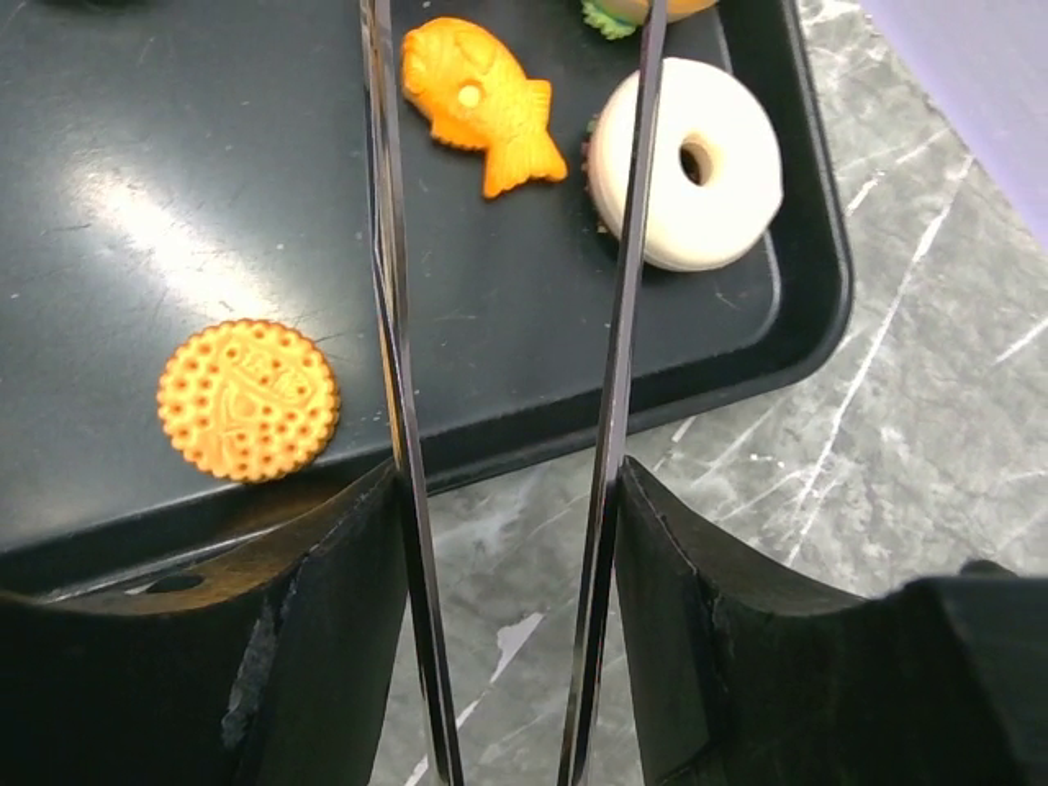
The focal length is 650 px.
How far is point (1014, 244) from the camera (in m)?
0.296
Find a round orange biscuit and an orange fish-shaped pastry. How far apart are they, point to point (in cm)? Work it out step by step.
Round orange biscuit: pixel (249, 392), depth ≈ 18.2 cm
Orange fish-shaped pastry: pixel (470, 89), depth ≈ 20.1 cm
Gap across the image ≈ 11.3 cm
Depth gap = 20.1 - 18.2 = 1.9 cm
Distance = √(gap across the image² + depth gap²) = √(11.3² + 1.9²) = 11.5 cm
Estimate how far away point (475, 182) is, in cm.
21.6
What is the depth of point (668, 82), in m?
0.207
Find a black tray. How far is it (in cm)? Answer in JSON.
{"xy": [184, 138], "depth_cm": 18.9}
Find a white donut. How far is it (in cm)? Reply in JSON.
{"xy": [704, 225], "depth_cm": 21.1}
